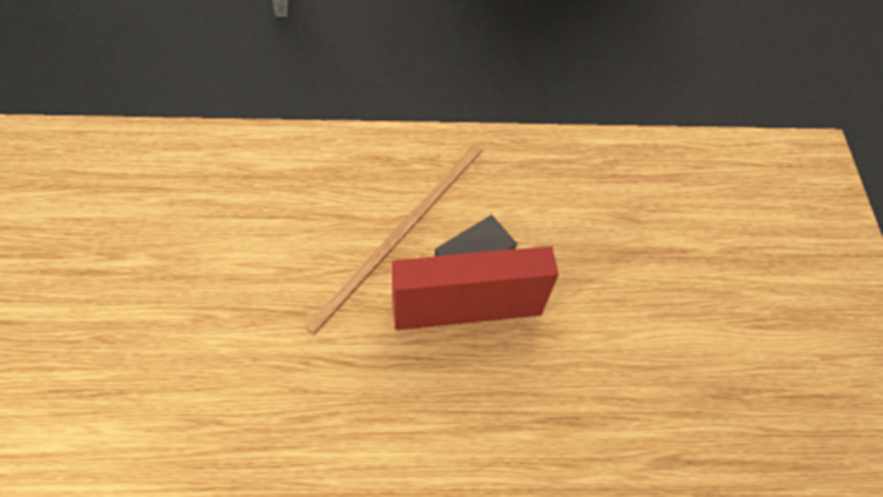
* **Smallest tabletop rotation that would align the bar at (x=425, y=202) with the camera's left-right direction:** 53°
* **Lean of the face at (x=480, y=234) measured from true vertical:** 90°
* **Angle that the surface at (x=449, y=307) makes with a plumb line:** 0°
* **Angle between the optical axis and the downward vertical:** 30°
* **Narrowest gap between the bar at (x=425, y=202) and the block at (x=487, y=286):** 0.038 m
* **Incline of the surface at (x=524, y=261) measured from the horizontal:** 0°
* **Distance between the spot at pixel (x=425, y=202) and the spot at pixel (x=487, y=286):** 0.162 m
